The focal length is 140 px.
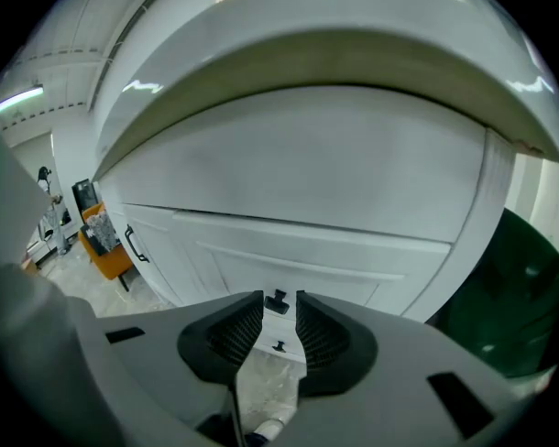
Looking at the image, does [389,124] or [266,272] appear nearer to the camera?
[389,124]

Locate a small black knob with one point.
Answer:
(275,303)

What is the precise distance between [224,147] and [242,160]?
1.8cm

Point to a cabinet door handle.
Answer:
[134,245]

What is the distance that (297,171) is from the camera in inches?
3.28

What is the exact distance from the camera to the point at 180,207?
0.14m

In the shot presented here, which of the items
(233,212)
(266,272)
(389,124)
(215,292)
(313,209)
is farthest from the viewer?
(215,292)

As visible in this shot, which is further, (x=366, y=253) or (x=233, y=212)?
(x=233, y=212)

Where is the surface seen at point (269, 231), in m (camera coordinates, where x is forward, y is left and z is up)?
(0.113, 0.008, -0.007)

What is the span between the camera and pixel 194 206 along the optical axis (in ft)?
0.43

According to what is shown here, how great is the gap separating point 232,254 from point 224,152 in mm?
102

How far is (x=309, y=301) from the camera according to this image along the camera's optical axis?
0.08 m

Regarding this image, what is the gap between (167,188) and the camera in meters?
0.13

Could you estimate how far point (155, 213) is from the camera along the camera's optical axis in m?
0.17

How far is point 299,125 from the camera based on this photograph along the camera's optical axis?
0.07m

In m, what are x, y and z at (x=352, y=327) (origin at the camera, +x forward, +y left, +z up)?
(0.050, -0.035, -0.049)

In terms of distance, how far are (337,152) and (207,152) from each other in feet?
0.32

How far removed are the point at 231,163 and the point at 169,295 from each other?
0.66 m

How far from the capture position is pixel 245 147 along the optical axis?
85mm
